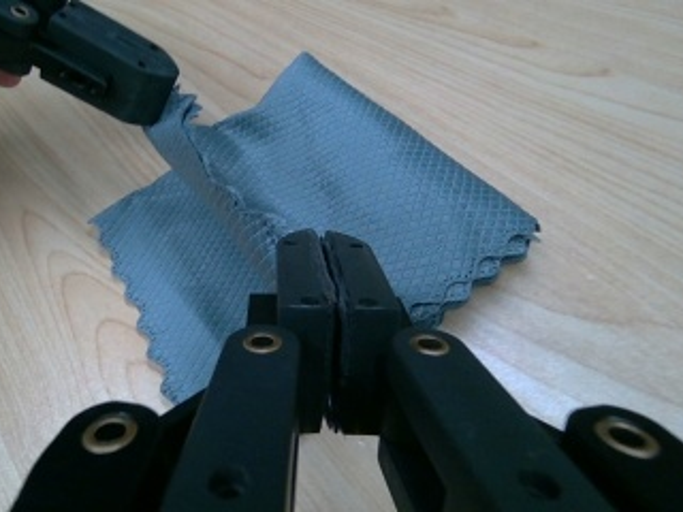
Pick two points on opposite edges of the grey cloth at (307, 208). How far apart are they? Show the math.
Real size ~ 13.0 cm
Endpoints: (113, 268), (456, 164)
Apparent size = sqrt((456 - 113)**2 + (268 - 164)**2) = 358 px
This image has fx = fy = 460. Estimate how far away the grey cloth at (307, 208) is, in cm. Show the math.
Distance = focal length * real size / apparent size = 460 * 13.0 / 358 = 16.7 cm
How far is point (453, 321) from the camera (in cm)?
14.9
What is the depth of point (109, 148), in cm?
22.2
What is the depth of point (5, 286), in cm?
18.7
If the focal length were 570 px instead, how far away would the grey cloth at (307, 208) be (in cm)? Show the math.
Distance = focal length * real size / apparent size = 570 * 13.0 / 358 = 20.7 cm
